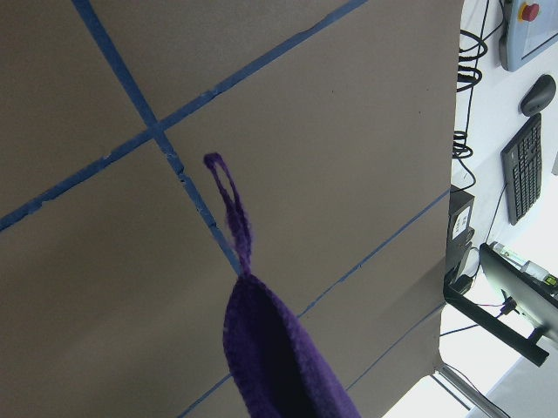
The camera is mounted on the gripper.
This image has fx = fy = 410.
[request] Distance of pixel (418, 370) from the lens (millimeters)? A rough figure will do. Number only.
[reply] 1224
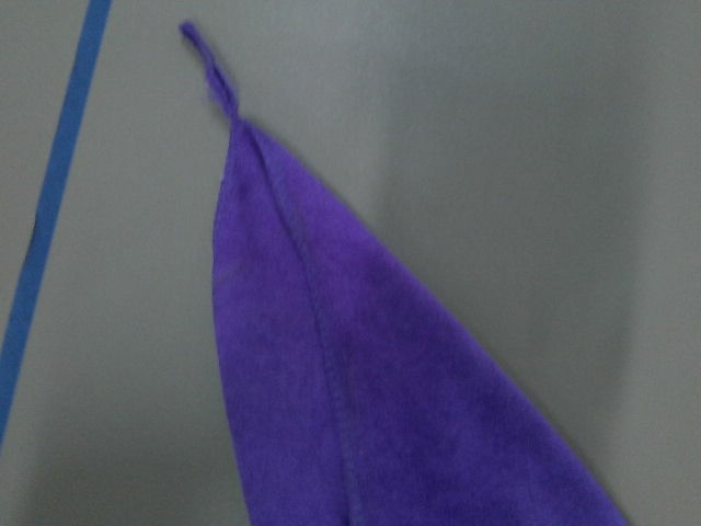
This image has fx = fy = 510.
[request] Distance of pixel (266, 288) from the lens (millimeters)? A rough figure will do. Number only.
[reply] 211
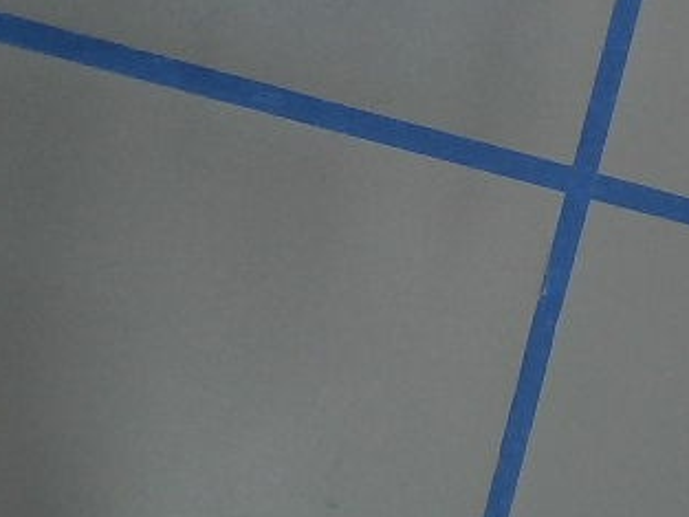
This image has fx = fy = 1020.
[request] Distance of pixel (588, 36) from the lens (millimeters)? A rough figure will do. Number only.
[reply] 387
